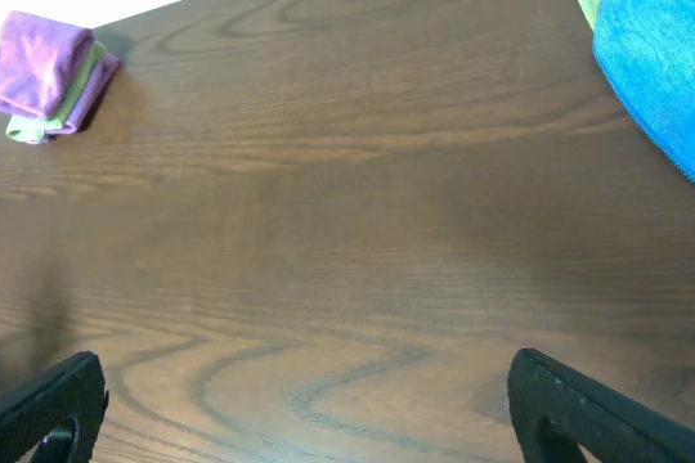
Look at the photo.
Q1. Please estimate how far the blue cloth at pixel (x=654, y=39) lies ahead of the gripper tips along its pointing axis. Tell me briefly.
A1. About 29.3 cm along the axis.

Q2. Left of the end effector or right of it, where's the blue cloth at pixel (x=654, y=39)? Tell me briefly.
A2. Right, that's it.

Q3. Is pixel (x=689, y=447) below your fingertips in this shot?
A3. Yes.

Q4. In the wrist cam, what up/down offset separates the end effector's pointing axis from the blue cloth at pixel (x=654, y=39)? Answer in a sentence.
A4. Shift 7.3 cm up to line up.

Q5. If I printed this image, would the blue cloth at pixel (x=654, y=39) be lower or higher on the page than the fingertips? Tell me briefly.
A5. The blue cloth at pixel (x=654, y=39) is higher in the image.

